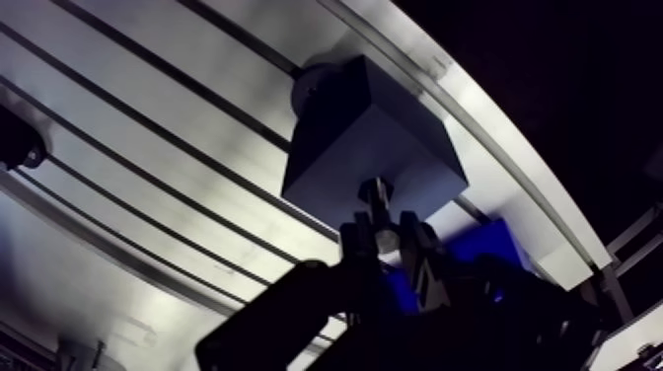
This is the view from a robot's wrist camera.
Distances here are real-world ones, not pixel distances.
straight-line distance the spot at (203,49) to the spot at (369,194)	14.0 centimetres
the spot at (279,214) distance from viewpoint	31.4 centimetres
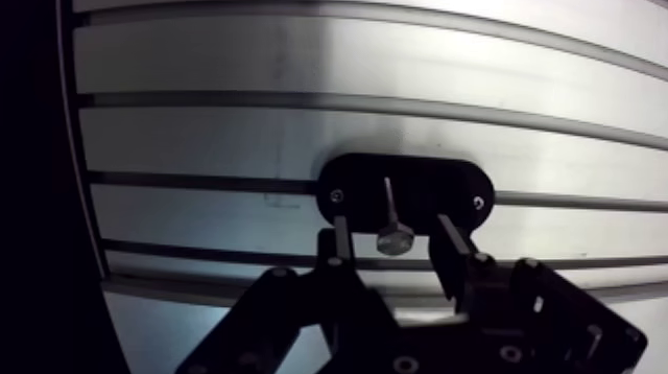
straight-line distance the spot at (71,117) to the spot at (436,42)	21.9 centimetres
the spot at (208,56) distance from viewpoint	19.8 centimetres
